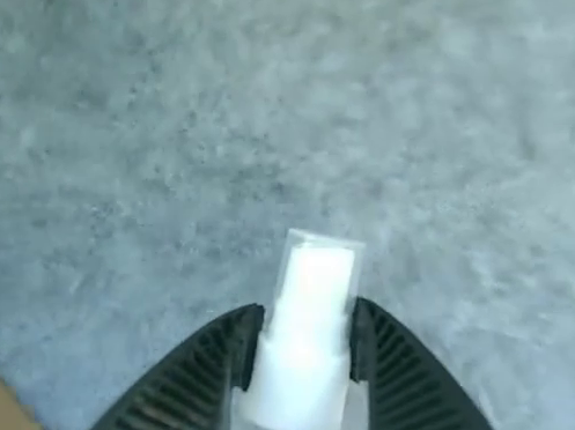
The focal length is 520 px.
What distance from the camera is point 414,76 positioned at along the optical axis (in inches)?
5.12

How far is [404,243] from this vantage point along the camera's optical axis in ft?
0.447

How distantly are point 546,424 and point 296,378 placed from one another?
7.2 centimetres

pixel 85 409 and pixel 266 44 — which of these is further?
pixel 85 409

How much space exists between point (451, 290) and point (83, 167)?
0.109 m

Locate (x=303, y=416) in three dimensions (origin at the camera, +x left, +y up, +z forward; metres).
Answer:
(-0.004, -0.044, 0.113)

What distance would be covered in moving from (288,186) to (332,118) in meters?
0.022

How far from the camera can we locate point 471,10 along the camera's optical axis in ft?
0.410

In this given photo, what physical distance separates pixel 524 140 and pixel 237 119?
74 mm

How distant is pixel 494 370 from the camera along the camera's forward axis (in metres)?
0.134

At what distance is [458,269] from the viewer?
5.26 inches

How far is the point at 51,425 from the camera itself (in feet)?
0.555

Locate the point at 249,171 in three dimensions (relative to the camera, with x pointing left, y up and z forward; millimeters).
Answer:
(10, 12, 144)

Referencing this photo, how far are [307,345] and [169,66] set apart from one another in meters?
0.084

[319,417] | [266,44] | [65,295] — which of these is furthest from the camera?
[65,295]

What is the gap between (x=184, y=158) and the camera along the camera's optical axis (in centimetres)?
14.8

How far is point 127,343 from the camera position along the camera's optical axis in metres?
0.160

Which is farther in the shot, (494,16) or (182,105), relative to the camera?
(182,105)

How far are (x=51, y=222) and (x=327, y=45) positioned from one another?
0.315ft

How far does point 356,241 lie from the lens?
13.9cm

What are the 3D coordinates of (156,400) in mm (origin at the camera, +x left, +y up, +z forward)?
(22, -31, 90)

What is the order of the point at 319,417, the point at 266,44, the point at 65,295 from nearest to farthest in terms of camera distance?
the point at 319,417 < the point at 266,44 < the point at 65,295

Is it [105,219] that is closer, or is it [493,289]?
[493,289]
